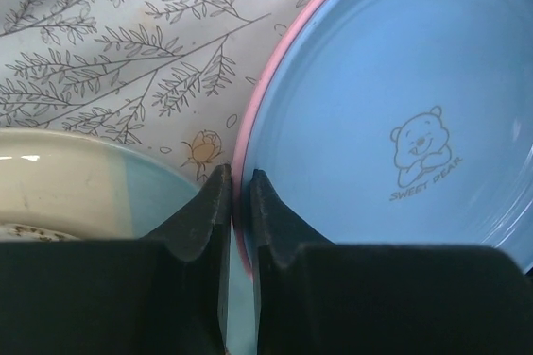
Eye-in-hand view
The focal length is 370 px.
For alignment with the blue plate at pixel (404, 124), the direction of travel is right.
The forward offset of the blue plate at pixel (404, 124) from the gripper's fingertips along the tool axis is 3.4 centimeters.
